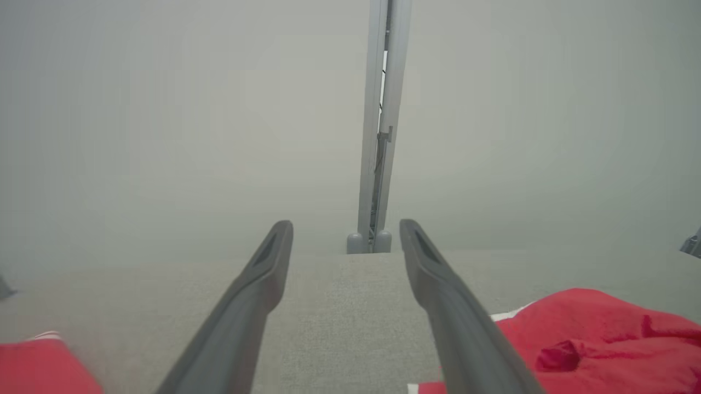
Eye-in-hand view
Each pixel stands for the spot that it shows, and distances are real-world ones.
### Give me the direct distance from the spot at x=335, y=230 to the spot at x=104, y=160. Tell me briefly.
Close to 51.0 cm.

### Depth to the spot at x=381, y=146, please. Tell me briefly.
Roughly 58.9 cm.

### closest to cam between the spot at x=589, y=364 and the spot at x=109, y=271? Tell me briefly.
The spot at x=589, y=364, I think.

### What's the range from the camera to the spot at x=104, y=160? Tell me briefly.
Depth: 52.9 cm.

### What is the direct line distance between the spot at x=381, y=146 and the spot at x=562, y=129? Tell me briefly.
It's about 42.8 cm.

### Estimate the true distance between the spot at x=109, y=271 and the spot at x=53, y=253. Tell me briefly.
About 48.1 cm, straight-line.

